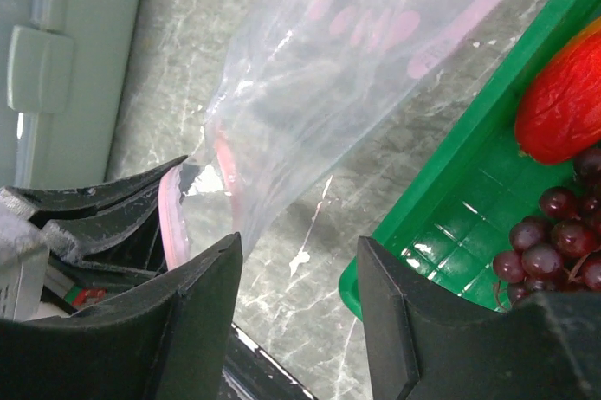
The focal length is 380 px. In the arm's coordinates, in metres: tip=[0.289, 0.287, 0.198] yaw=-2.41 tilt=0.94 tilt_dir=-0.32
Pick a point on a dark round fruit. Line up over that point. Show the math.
Dark round fruit: pixel (558, 201)
Spot straight below the gripper: (409, 209)
Gap right in the picture ≈ 0.083 m
Gap up in the picture ≈ 0.007 m
Picture right, in the arm's axes = (cos(yaw), sin(yaw)) = (cos(-2.41), sin(-2.41)) = (-0.744, -0.668)
Picture up, in the arm's axes = (-sin(yaw), cos(yaw)) = (0.668, -0.744)
Move = gap right * picture right + gap up * picture up = 0.083 * (-0.744, -0.668) + 0.007 * (0.668, -0.744) = (-0.057, -0.061) m
Target = tip + move = (0.289, 0.287) + (-0.057, -0.061) = (0.232, 0.226) m
Length of the move = sqrt((-0.057)^2 + (-0.061)^2) = 0.083 m
Lined up to begin with (within 0.02 m)? 0.083 >= 0.02, so no
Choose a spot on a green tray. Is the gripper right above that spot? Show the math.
Green tray: pixel (474, 190)
Spot straight below the gripper: (409, 209)
Gap right in the picture ≈ 0.027 m
Gap up in the picture ≈ 0.009 m
Picture right, in the arm's axes = (cos(yaw), sin(yaw)) = (cos(-2.41), sin(-2.41)) = (-0.744, -0.668)
Picture up, in the arm's axes = (-sin(yaw), cos(yaw)) = (0.668, -0.744)
Move = gap right * picture right + gap up * picture up = 0.027 * (-0.744, -0.668) + 0.009 * (0.668, -0.744) = (-0.014, -0.025) m
Target = tip + move = (0.289, 0.287) + (-0.014, -0.025) = (0.275, 0.262) m
Length of the move = sqrt((-0.014)^2 + (-0.025)^2) = 0.029 m
Lined up (within 0.02 m)? 0.029 >= 0.02, so no
